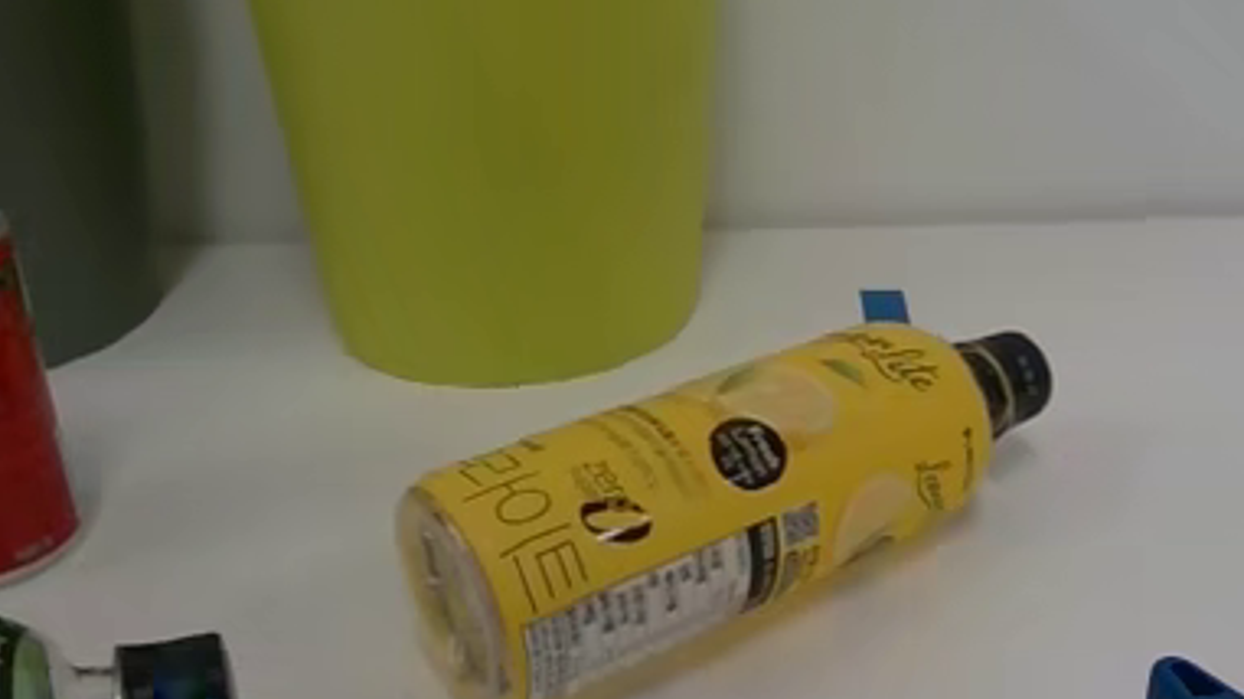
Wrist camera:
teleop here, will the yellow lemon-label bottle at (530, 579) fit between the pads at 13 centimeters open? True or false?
True.
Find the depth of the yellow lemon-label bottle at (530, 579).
29.0 centimeters.
